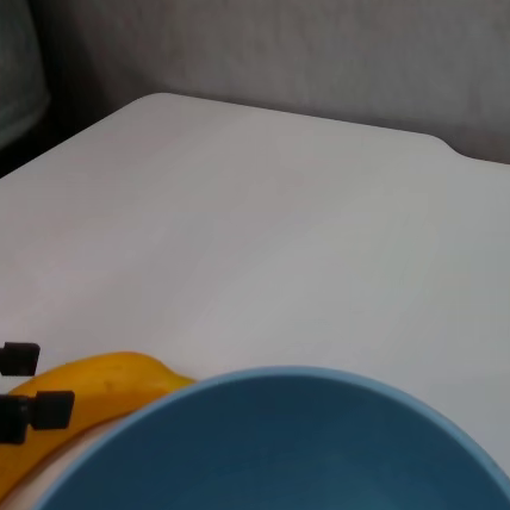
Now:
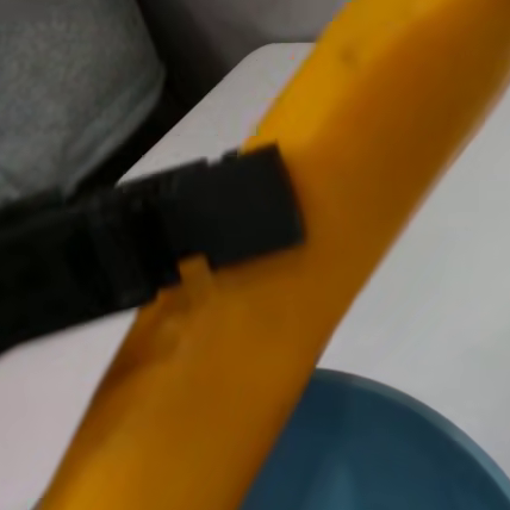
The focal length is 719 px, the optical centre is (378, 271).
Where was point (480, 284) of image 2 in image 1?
[305, 323]
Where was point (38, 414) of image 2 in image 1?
out of view
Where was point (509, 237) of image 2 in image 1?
[337, 288]
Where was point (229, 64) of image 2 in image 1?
[116, 104]
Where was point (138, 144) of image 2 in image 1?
[7, 163]
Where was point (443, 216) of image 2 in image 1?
[285, 263]
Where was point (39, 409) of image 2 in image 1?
out of view
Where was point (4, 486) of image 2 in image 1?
out of view
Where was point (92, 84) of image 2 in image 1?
out of view
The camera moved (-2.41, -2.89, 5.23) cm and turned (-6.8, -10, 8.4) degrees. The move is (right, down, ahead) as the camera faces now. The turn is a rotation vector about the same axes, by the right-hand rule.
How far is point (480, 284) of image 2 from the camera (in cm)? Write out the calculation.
Match in image 1: (305, 323)
Lens distortion: small
Without the rotation = (305, 323) rotated by (6.8, 10, -8.4) degrees = (433, 238)
Parallax in x = 433 - 480 = -47 px
Pixels from centre = 433 - 378 = 55 px
Depth = (focal length × move right - pixels from centre × move ahead) / parallax = (719 × (-2.41) - 55 × 5.23) / (-47) = (-1732.79 - 287.65) / (-47) = -2020.44 / (-47) = 43.0 cm
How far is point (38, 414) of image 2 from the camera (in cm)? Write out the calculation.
Match in image 1: out of view, so can't triangulate
Estimated depth ≈ 47.3 cm
